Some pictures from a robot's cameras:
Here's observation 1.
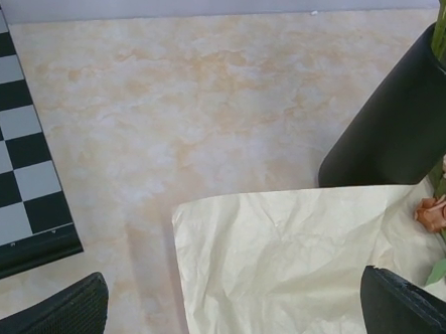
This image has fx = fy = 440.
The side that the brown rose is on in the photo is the right.
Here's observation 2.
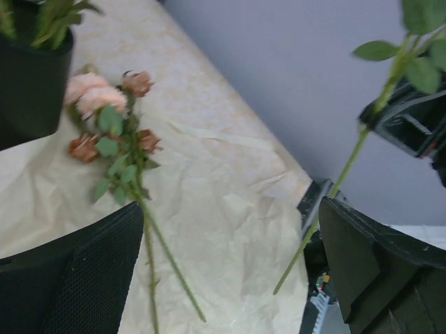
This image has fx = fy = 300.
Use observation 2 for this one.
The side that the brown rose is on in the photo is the left.
